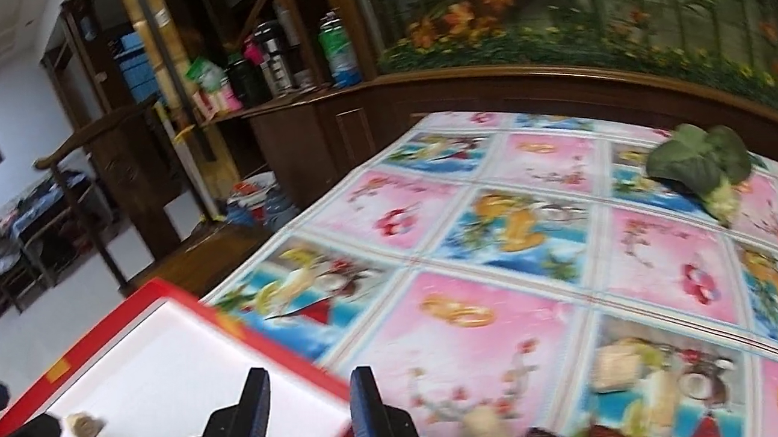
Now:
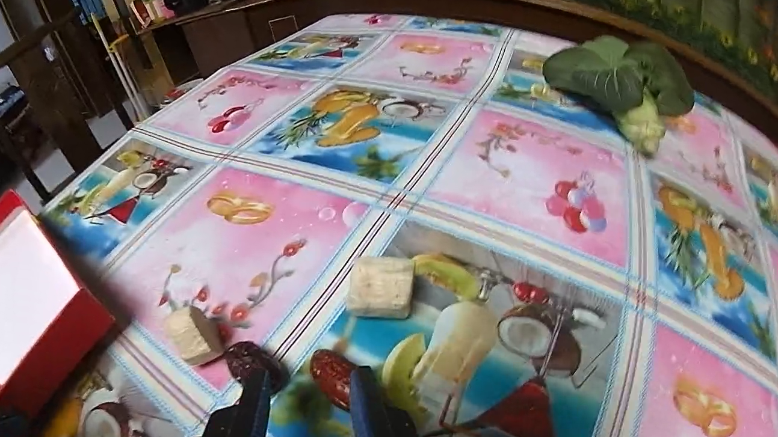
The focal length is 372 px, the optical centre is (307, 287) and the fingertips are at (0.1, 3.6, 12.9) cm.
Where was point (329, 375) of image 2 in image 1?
out of view
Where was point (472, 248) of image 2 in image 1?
[650, 330]
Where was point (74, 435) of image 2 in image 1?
out of view
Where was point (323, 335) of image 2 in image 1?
[579, 413]
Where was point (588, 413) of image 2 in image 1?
[737, 427]
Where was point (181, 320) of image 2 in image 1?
[485, 420]
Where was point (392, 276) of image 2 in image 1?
[626, 361]
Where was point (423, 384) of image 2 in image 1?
[651, 433]
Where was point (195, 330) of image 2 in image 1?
[498, 428]
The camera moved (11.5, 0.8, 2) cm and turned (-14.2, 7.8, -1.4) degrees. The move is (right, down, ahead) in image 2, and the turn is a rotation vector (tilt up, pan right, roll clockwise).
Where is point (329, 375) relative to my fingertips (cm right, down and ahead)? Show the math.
Same point in image 1: out of view, so can't triangulate
Depth by eye ≈ 13.9 cm
Right of the camera = (x - centre x) × depth / focal length = (329 - 307) × 13.9 / 372 = 0.8 cm
Down from the camera = (y - centre y) × depth / focal length = (375 - 287) × 13.9 / 372 = 3.3 cm
From the fingertips = (right, down, depth) - fingertips = (0.8, 3.3, 13.9) - (0.1, 3.6, 12.9) = (0.7, -0.3, 1.0) cm
Would the fingertips close on that exact spot? maybe
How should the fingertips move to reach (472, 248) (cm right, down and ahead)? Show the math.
Same point in image 1: (650, 330)
Lens distortion: too large to triangulate
Depth by eye ≈ 17.1 cm
Right of the camera ≈ 8.2 cm
Down from the camera ≈ -1.9 cm
From the fingertips = (right, down, depth) - fingertips = (8.2, -1.9, 17.1) - (0.1, 3.6, 12.9) = (8.1, -5.5, 4.2) cm
Would the fingertips close on that exact spot? no
